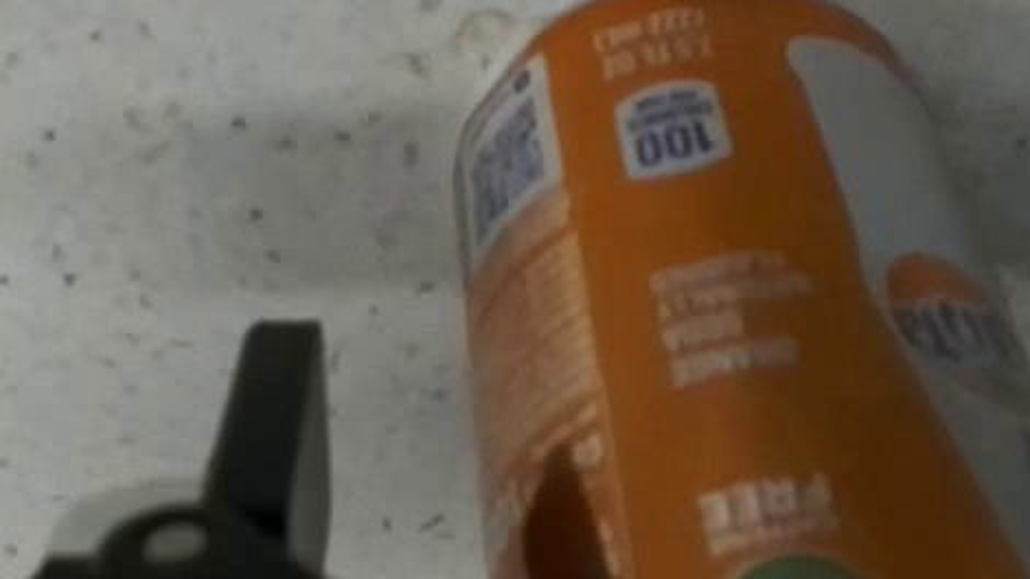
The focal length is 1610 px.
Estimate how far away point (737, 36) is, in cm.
16.8
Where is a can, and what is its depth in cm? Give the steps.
Position in the image: (735, 301)
Edges: (469, 384), (1019, 336)
Apparent span = sqrt((1019 - 469)**2 + (384 - 336)**2) = 552 px
Real span ~ 5.4 cm
Distance = focal length * real span / apparent span = 1610 * 5.4 / 552 = 15.8 cm
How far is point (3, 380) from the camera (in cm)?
21.6
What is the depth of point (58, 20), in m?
0.178
